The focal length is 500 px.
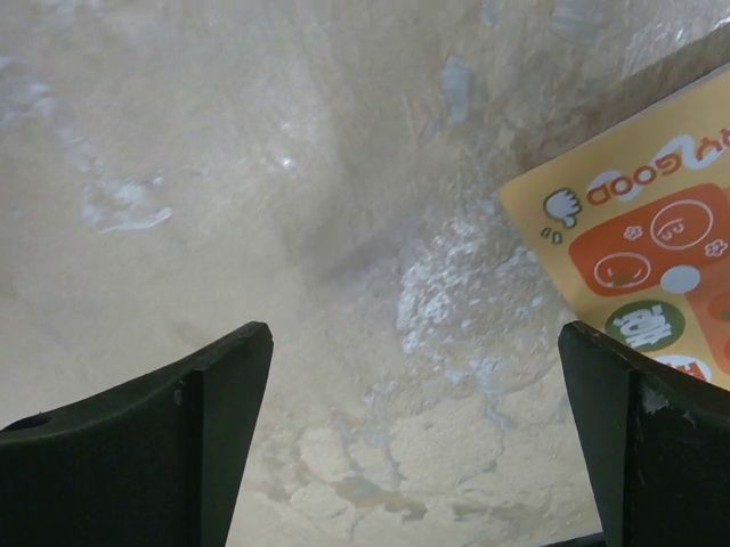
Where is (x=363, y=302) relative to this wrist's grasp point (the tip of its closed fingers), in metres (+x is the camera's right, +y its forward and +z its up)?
(-0.015, 0.020, 0.008)

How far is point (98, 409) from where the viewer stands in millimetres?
88

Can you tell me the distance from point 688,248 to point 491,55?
2.81 inches

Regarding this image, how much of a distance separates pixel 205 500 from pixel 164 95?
104 mm

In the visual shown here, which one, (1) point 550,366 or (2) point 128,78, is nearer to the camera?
(2) point 128,78

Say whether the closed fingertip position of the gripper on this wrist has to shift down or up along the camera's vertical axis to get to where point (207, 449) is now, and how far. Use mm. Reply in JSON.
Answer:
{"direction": "down", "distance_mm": 20}

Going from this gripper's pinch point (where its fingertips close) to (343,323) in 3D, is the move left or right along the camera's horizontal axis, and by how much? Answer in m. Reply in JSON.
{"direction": "left", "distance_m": 0.022}

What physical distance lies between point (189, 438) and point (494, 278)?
0.095m

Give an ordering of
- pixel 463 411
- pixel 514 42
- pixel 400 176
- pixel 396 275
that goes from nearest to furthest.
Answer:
1. pixel 514 42
2. pixel 400 176
3. pixel 396 275
4. pixel 463 411

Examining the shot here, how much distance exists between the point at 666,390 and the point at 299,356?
133mm

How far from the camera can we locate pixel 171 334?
0.199 m

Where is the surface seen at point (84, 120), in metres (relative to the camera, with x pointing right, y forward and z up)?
(-0.080, 0.151, 0.044)

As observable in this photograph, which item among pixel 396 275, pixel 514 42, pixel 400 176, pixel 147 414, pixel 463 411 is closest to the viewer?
pixel 147 414

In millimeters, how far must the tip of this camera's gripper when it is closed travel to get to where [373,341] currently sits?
33

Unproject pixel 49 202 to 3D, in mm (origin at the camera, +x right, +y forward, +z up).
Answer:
(-102, 172, 23)

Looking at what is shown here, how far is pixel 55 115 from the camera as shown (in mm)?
152

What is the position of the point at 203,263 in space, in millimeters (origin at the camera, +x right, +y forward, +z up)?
(-54, 174, 3)

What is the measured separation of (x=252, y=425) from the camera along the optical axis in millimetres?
138

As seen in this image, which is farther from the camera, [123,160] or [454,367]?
[454,367]

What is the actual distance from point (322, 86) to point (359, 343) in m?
0.090

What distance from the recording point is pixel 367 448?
21.8 centimetres

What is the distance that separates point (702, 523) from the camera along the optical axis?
0.070 m

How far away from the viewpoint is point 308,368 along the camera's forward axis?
0.637 ft

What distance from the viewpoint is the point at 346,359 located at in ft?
0.613

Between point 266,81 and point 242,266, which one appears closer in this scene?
point 266,81

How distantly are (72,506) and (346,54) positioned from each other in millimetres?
105

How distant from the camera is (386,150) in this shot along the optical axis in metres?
0.135
